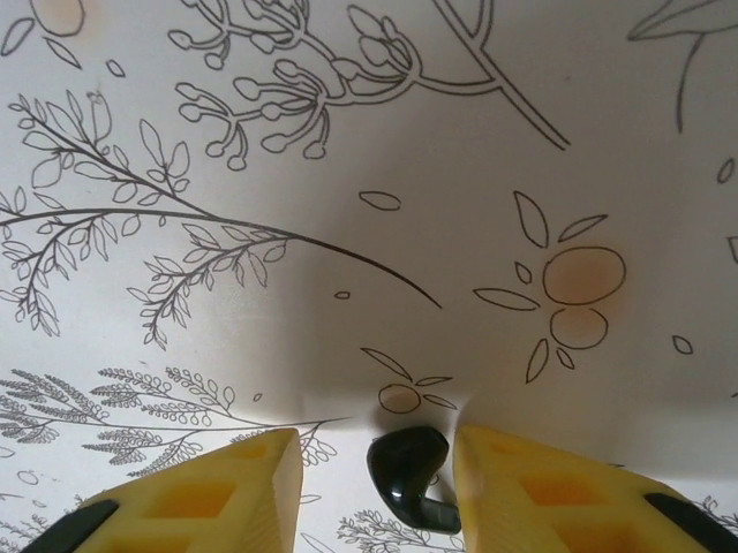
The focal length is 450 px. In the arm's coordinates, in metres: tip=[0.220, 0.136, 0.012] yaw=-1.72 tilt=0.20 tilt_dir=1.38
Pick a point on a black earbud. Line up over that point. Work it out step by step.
Black earbud: at (404, 460)
Spot straight below the gripper: (378, 447)
Gap right in the image ≈ 0.005 m
Gap up in the image ≈ 0.000 m
Image right, in the arm's axes = (cos(yaw), sin(yaw)) = (cos(-1.72), sin(-1.72)) = (-0.149, -0.989)
Image up, in the arm's axes = (-sin(yaw), cos(yaw)) = (0.989, -0.149)
Move = gap right × image right + gap up × image up = 0.005 × (-0.149, -0.989) + 0.000 × (0.989, -0.149) = (-0.001, -0.005) m
Goal = tip + move = (0.220, 0.136) + (-0.001, -0.005) = (0.219, 0.131) m
Distance to move = √((-0.001)² + (-0.005)²) = 0.005 m
Lined up before the move (within 0.02 m)? 0.005 < 0.02, so yes
